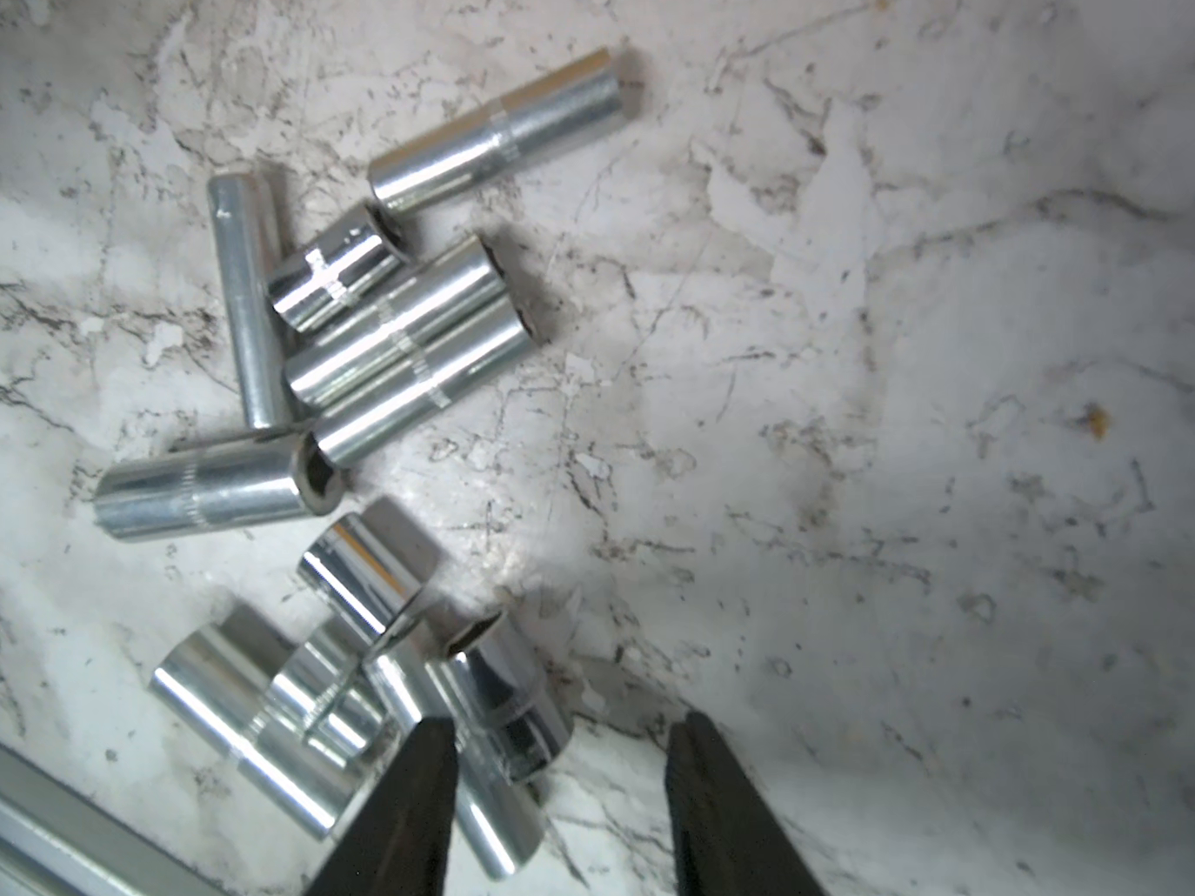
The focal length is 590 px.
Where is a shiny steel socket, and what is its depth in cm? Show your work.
Position in the image: (562, 109)
Edge pixels: (374, 196), (619, 83)
Span in pixels = √((619 − 374)² + (196 − 83)²) = 270 px
Physical span ≈ 4.9 cm
Distance = focal length × physical span ÷ span in pixels = 590 × 4.9 ÷ 270 = 10.7 cm
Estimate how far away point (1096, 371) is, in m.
0.100
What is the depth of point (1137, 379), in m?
0.099
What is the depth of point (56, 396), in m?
0.140
